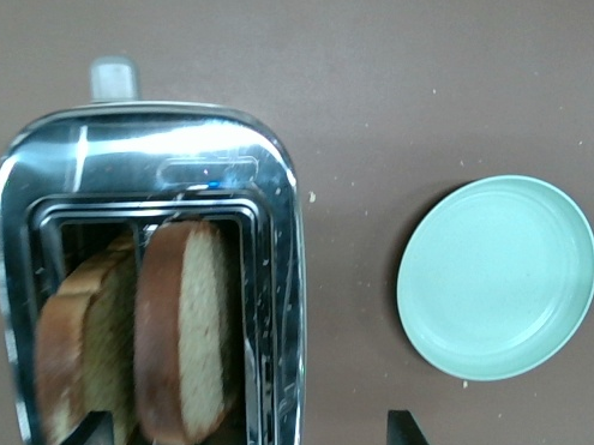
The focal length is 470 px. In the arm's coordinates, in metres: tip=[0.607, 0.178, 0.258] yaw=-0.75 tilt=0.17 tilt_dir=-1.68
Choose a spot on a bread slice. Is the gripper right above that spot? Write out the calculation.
Bread slice: at (187, 372)
Spot straight below the gripper: (245, 328)
Gap right in the picture ≈ -0.025 m
Gap up in the picture ≈ 0.002 m
Picture right, in the arm's axes = (cos(yaw), sin(yaw)) = (cos(-0.75), sin(-0.75)) = (0.732, -0.682)
Picture up, in the arm's axes = (-sin(yaw), cos(yaw)) = (0.682, 0.732)
Move = gap right × picture right + gap up × picture up = -0.025 × (0.732, -0.682) + 0.002 × (0.682, 0.732) = (-0.017, 0.019) m
Goal = tip + move = (0.607, 0.178) + (-0.017, 0.019) = (0.590, 0.197) m
Distance to move = √((-0.017)² + 0.019²) = 0.025 m
Lined up (within 0.02 m)? 0.025 ≥ 0.02, so no
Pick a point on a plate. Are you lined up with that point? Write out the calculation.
Plate: at (497, 278)
Spot straight below the gripper: (245, 328)
Gap right in the picture ≈ 0.249 m
Gap up in the picture ≈ -0.039 m (measured parallel to the ground, though from here the point appears above the landing spot)
Picture right, in the arm's axes = (cos(yaw), sin(yaw)) = (cos(-0.75), sin(-0.75)) = (0.732, -0.682)
Picture up, in the arm's axes = (-sin(yaw), cos(yaw)) = (0.682, 0.732)
Move = gap right × picture right + gap up × picture up = 0.249 × (0.732, -0.682) + (-0.039) × (0.682, 0.732) = (0.156, -0.198) m
Goal = tip + move = (0.607, 0.178) + (0.156, -0.198) = (0.763, -0.020) m
Distance to move = √(0.156² + (-0.198)²) = 0.252 m
Lined up (within 0.02 m)? 0.252 ≥ 0.02, so no
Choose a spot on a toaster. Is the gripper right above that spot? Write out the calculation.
Toaster: at (107, 168)
Spot straight below the gripper: (245, 328)
Gap right in the picture ≈ -0.061 m
Gap up in the picture ≈ 0.085 m
Picture right, in the arm's axes = (cos(yaw), sin(yaw)) = (cos(-0.75), sin(-0.75)) = (0.732, -0.682)
Picture up, in the arm's axes = (-sin(yaw), cos(yaw)) = (0.682, 0.732)
Move = gap right × picture right + gap up × picture up = -0.061 × (0.732, -0.682) + 0.085 × (0.682, 0.732) = (0.013, 0.104) m
Goal = tip + move = (0.607, 0.178) + (0.013, 0.104) = (0.620, 0.282) m
Distance to move = √(0.013² + 0.104²) = 0.105 m
Lined up (within 0.02 m)? 0.105 ≥ 0.02, so no
